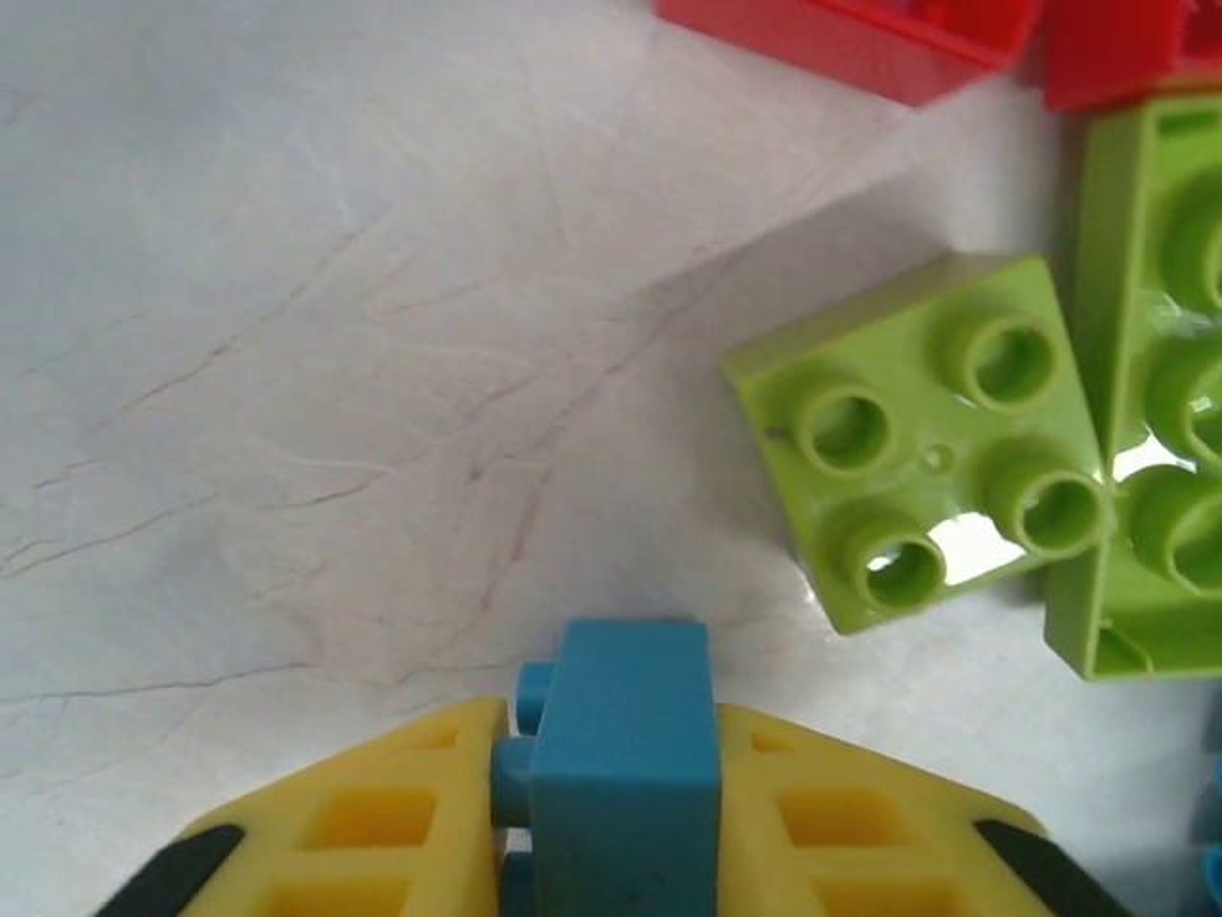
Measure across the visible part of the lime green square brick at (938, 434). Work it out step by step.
True span ≈ 3.2 cm
Edges: (781, 498), (1077, 379)
Apparent span = √((1077 − 781)² + (498 − 379)²) = 319 px
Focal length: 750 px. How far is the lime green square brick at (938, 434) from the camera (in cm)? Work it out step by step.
Distance = focal length × true span / apparent span = 750 × 3.2 / 319 = 7.5 cm
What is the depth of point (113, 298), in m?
0.093
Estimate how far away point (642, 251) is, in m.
0.090
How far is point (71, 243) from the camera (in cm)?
9.1
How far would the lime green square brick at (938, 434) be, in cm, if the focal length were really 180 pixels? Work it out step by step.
Distance = focal length × true span / apparent span = 180 × 3.2 / 319 = 1.8 cm
